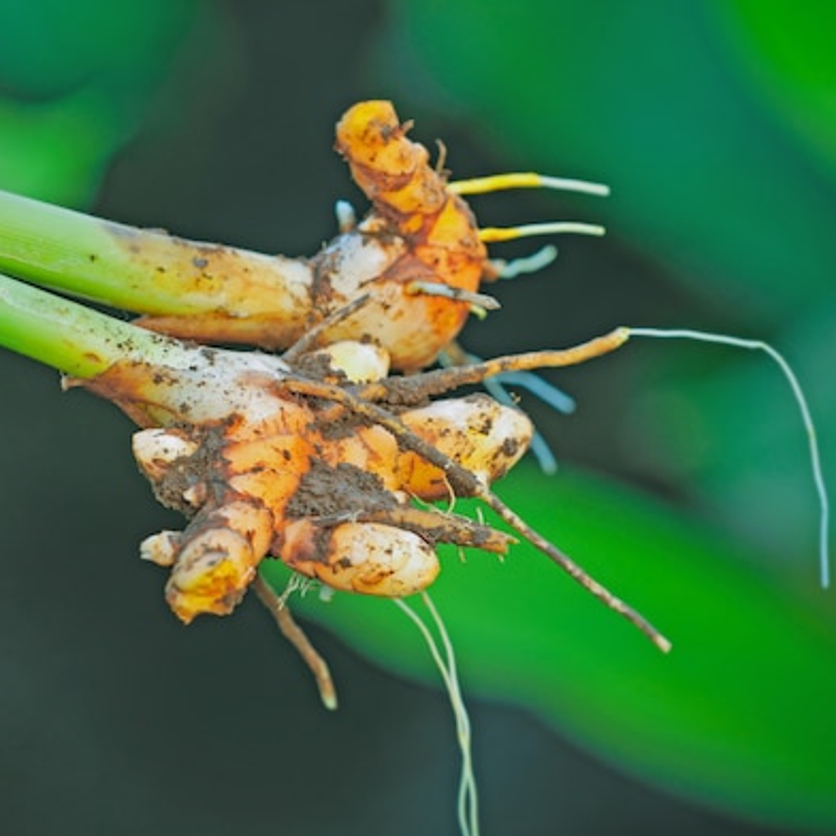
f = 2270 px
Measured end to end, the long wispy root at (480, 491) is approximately ten centimetres.
